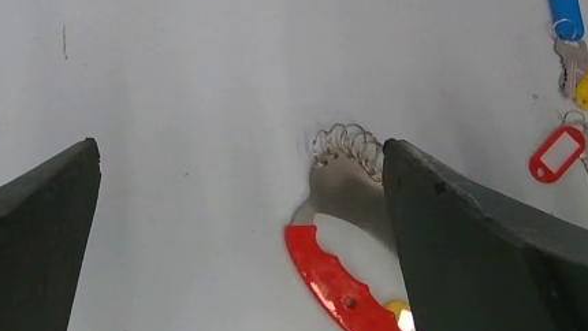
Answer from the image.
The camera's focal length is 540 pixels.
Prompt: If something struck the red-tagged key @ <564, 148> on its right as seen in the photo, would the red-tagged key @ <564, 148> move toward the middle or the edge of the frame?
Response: the middle

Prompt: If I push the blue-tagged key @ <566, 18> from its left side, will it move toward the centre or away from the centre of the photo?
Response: away from the centre

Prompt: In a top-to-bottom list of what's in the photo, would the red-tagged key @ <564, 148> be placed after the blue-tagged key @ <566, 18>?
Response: yes

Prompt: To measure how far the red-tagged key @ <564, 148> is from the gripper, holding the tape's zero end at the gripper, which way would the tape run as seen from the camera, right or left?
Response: right

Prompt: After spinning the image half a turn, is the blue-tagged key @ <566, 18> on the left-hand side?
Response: yes

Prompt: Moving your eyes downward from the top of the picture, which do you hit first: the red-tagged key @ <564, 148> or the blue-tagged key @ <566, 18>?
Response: the blue-tagged key

